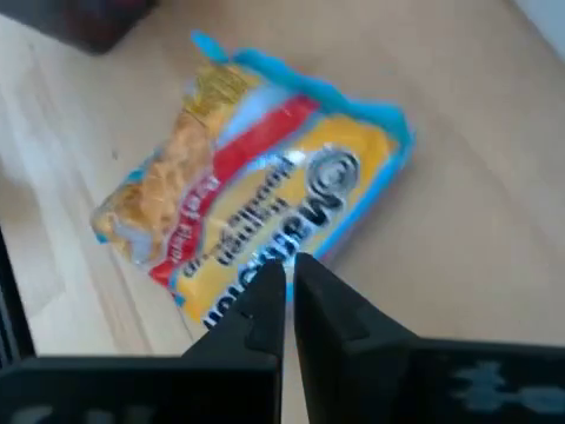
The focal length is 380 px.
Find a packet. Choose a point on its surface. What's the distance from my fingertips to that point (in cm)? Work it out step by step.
Where the fingertips would meet: at (285, 278), depth ≈ 10.9 cm
Packet: at (277, 163), depth ≈ 14.2 cm
Forward = object depth - fingertip depth = 14.2 - 10.9 = 3.3 cm
Right of the fingertips ≈ 0.0 cm
Down from the fingertips ≈ -3.7 cm
Distance = sqrt(forward^2 + right^2 + down^2) = sqrt(3.3^2 + 0.0^2 + (-3.7)^2) = 5.0 cm
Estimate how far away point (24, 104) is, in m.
0.295
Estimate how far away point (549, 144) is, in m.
0.135
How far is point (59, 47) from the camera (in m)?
0.284
